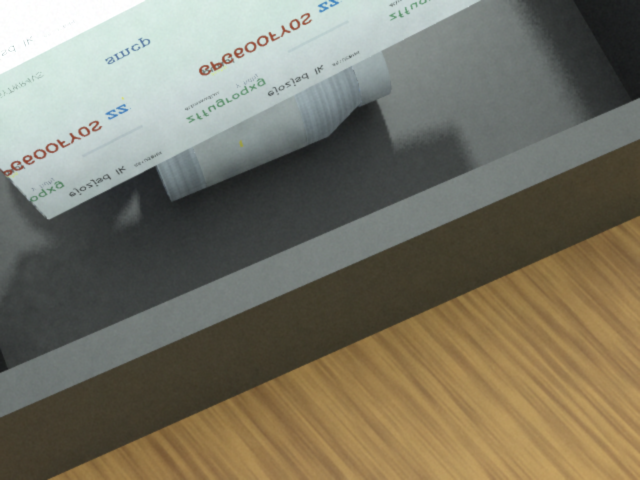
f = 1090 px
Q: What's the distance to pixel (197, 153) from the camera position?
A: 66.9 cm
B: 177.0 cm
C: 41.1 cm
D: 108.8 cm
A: C
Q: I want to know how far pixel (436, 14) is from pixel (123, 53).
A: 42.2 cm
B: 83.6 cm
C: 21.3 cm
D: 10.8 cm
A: D
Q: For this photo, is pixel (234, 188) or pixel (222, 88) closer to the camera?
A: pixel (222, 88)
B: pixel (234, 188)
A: A
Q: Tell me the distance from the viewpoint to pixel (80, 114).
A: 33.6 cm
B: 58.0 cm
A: A
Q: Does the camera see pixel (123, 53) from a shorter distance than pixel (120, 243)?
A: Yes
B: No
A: A
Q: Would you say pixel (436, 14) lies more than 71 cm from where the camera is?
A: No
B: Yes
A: A
